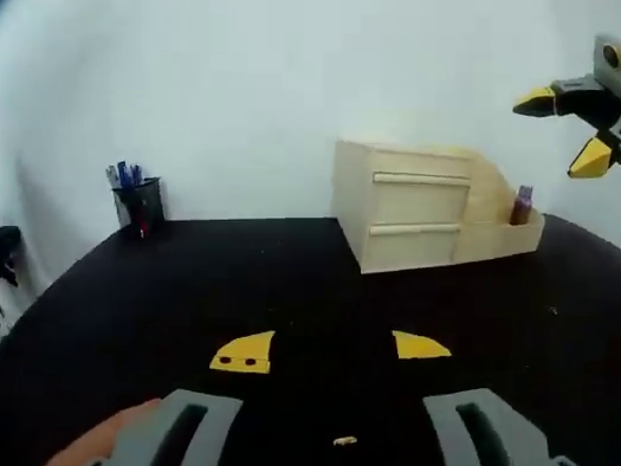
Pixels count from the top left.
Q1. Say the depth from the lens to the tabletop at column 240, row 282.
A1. That's 0.277 m.

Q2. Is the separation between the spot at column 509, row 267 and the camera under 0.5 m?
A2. Yep

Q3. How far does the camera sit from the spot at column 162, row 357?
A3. That's 0.163 m.

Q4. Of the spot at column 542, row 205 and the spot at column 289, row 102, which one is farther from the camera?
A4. The spot at column 542, row 205, by depth.

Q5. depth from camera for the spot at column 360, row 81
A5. Depth: 0.386 m.

